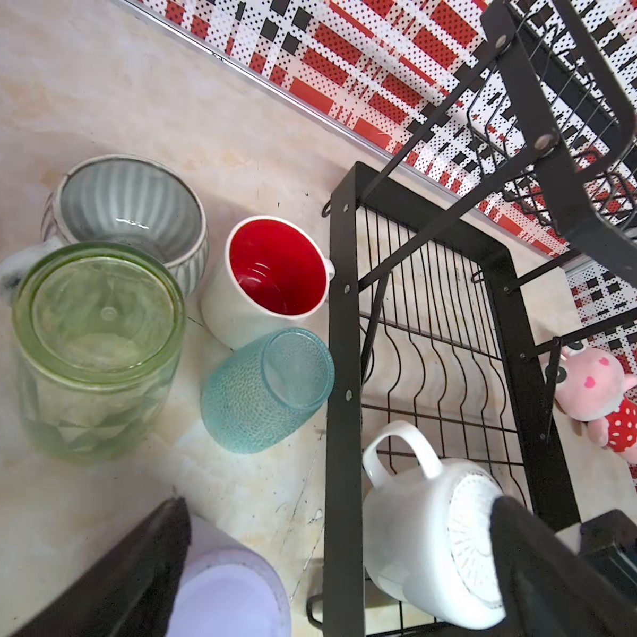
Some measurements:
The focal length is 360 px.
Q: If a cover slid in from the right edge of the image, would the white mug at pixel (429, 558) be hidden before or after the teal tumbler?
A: before
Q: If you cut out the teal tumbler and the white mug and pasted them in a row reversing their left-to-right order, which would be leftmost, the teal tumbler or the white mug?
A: the white mug
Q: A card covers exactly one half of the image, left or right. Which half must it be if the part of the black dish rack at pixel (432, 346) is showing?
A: left
